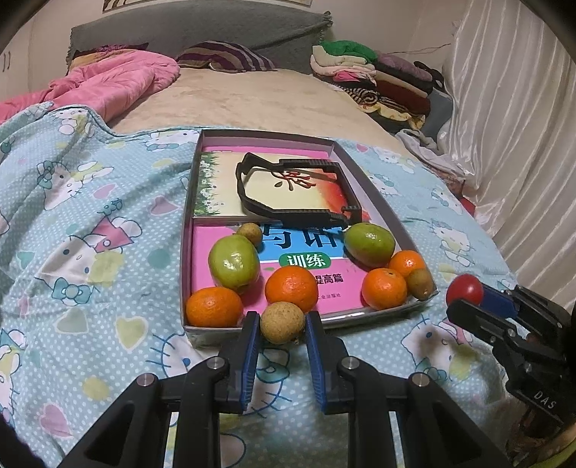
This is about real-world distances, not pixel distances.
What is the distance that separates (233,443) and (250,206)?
0.20 m

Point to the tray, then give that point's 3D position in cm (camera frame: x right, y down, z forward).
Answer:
(195,332), at (-5.6, 5.9, 12.5)

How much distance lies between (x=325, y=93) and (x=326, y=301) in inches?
40.64

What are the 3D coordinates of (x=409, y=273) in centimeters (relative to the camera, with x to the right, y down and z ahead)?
(11.2, 3.4, 19.3)

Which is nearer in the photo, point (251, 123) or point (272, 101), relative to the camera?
point (251, 123)

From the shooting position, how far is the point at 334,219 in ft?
0.76

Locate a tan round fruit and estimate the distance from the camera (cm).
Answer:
[282,321], 10.6 cm

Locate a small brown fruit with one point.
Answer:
(249,233)

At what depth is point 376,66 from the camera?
1261 millimetres

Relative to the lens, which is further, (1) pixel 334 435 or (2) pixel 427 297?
(2) pixel 427 297

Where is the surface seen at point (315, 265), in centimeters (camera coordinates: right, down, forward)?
(2.6, 2.9, 21.6)

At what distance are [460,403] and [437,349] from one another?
0.07 metres

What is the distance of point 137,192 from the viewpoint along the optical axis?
0.21 meters

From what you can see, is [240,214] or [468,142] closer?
[240,214]

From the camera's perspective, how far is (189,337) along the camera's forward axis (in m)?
0.13

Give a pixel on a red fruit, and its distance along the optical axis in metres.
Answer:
[465,290], 0.117 metres

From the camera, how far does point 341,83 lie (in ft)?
4.24

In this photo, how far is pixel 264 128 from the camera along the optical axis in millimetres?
446

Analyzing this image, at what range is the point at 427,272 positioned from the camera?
0.17 m

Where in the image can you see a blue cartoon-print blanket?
(77, 258)

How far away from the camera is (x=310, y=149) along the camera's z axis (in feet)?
1.24

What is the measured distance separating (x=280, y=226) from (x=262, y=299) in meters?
0.09
